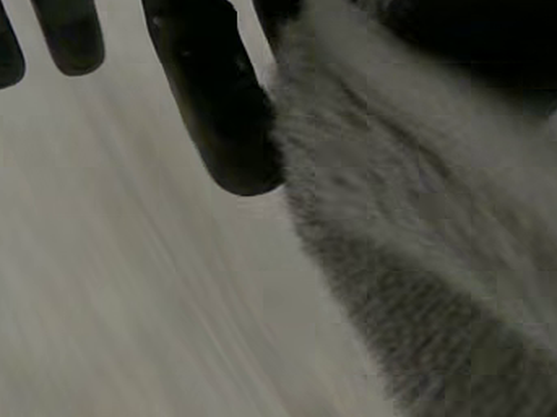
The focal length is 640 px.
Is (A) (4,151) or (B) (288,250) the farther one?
(B) (288,250)

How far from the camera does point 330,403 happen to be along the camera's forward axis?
0.608 meters

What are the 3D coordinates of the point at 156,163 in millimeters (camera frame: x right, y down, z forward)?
(-115, -43, 605)

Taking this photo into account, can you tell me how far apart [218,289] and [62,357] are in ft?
0.498

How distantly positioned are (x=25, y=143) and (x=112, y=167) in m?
0.079

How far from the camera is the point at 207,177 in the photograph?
2.034ft

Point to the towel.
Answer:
(522, 344)

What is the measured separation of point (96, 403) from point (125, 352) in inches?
1.92

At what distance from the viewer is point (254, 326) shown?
600 millimetres

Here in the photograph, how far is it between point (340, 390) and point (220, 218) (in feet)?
0.672

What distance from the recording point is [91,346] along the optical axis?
1.778 feet

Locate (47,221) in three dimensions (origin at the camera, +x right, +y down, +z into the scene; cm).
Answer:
(-20.3, 1.2, 55.6)

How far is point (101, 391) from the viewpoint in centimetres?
53.5

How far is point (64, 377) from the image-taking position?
527 mm

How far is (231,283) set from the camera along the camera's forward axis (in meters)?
0.602

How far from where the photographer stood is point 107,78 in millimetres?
609
